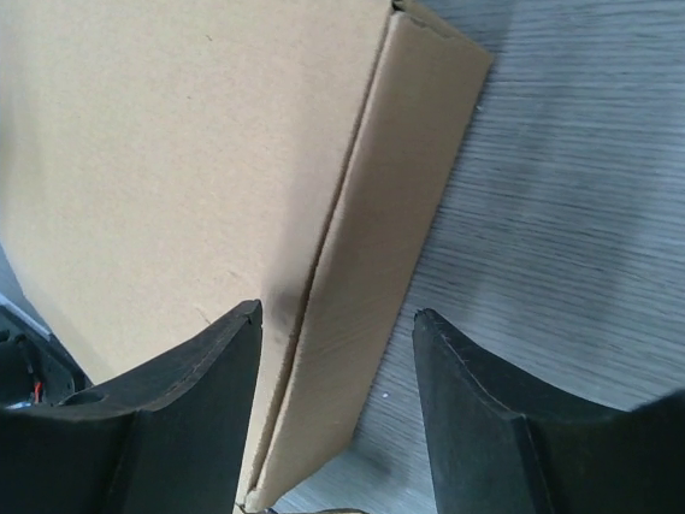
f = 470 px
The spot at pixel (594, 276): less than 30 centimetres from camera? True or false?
True.
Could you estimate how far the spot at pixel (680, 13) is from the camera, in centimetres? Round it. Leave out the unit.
13
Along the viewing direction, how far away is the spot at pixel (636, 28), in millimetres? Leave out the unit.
135
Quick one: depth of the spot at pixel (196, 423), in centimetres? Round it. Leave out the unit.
8
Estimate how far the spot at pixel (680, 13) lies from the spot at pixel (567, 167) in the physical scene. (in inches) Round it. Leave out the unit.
2
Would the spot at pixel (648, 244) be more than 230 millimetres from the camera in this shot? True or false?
False.
